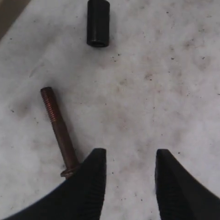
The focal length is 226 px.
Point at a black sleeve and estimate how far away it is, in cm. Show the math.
Location: (97, 23)
Edges: (87, 23), (109, 24)
Span in the image = √((109 - 87)² + (24 - 23)²) = 22 px
Physical span ≈ 1.7 cm
Depth = focal length · physical span / span in the image = 226 · 1.7 / 22 = 17.5 cm
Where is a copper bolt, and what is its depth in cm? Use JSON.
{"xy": [57, 128], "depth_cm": 17.0}
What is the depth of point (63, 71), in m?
0.181
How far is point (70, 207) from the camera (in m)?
0.066
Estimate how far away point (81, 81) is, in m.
0.184
